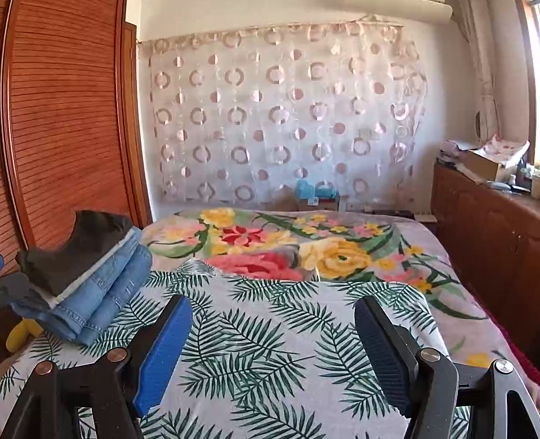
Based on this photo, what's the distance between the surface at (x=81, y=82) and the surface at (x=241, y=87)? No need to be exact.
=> About 4 feet.
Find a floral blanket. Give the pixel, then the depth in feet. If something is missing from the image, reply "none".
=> (x=276, y=245), 4 feet
